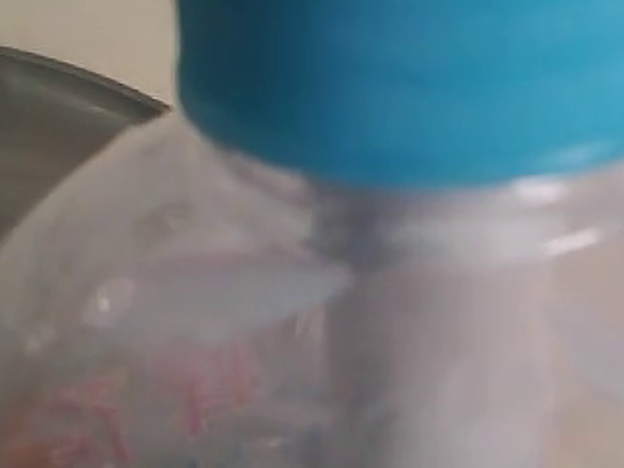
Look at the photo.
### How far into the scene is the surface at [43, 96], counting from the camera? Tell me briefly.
The surface at [43, 96] sits about 31.9 cm away.

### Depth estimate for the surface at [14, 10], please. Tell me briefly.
The camera is 35.5 cm from the surface at [14, 10].

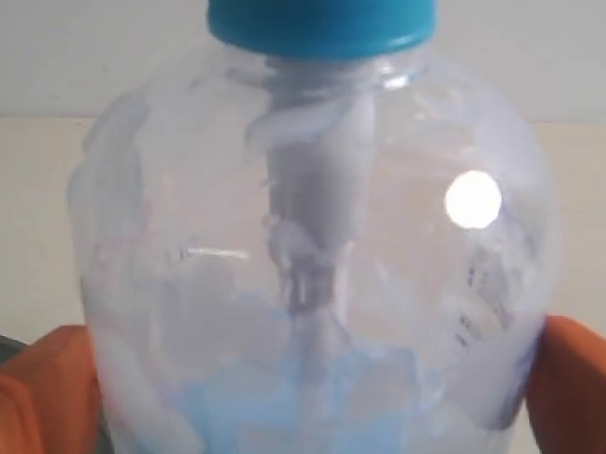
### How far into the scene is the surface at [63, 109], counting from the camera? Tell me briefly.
The surface at [63, 109] sits about 52.2 cm away.

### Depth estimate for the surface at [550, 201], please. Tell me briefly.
The camera is 39.7 cm from the surface at [550, 201].

